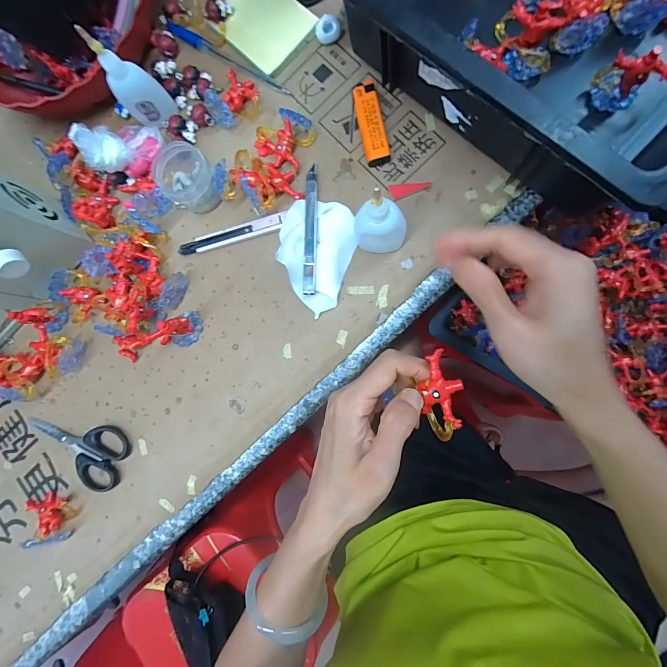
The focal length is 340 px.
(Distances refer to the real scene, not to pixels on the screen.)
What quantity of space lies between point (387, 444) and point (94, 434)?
335 millimetres

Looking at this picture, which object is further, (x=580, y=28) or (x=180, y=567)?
(x=180, y=567)

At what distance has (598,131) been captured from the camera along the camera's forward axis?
0.30m

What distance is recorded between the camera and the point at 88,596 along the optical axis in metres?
0.37

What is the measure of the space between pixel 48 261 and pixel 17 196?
0.07 m

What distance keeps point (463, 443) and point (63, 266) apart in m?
0.56

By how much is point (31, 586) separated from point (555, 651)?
0.51 metres

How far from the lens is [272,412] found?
33.7cm

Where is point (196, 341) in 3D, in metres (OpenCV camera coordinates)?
(-0.143, 0.008, 0.351)

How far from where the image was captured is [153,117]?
361 millimetres

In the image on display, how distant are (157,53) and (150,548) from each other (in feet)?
1.78

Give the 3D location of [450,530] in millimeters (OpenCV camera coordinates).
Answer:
(121, 203, 348)

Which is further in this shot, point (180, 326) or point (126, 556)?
point (126, 556)

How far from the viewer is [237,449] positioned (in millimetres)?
343

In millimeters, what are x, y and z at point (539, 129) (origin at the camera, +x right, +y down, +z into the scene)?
(136, -135, 224)

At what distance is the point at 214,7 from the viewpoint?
35.6 cm

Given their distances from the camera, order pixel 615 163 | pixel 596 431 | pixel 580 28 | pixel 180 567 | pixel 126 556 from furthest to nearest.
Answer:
pixel 180 567, pixel 126 556, pixel 580 28, pixel 615 163, pixel 596 431

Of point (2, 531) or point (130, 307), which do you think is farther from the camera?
point (2, 531)

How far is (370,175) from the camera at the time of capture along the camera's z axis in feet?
1.10

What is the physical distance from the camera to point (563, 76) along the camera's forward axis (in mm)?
315

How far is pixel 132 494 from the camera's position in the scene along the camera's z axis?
1.178 feet

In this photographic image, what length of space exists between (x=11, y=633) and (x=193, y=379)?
36.1 centimetres

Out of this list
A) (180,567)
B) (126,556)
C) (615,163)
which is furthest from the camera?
(180,567)
